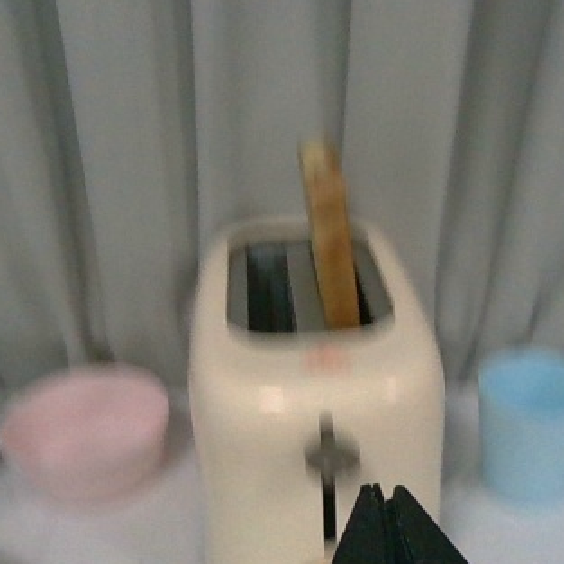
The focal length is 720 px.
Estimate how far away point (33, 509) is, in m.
0.498
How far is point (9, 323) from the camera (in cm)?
56.2
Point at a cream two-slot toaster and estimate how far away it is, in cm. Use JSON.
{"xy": [309, 411], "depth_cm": 32.7}
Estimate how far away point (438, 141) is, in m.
0.460
